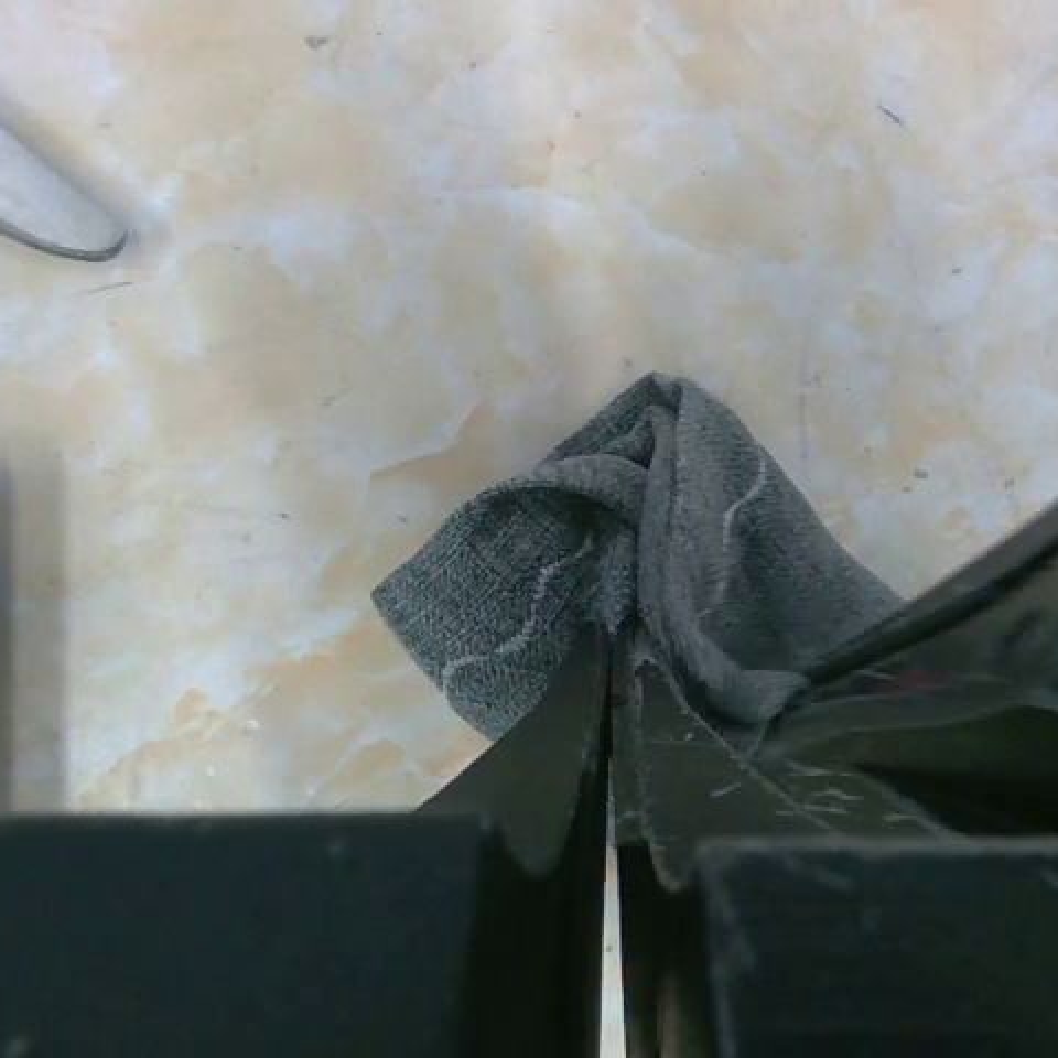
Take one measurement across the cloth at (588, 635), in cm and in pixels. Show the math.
Real size: about 6.9 cm
Endpoints: (481, 730), (779, 469)
Size in pixels = sqrt((779 - 481)^2 + (730 - 469)^2) = 396 px
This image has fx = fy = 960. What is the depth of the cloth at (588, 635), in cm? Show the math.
Depth = focal length * real size / size in pixels = 960 * 6.9 / 396 = 16.7 cm
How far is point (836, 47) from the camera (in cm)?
22.1
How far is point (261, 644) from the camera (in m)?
0.19
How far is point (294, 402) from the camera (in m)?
0.19
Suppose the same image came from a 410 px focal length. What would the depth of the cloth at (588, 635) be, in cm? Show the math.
Depth = focal length * real size / size in pixels = 410 * 6.9 / 396 = 7.1 cm
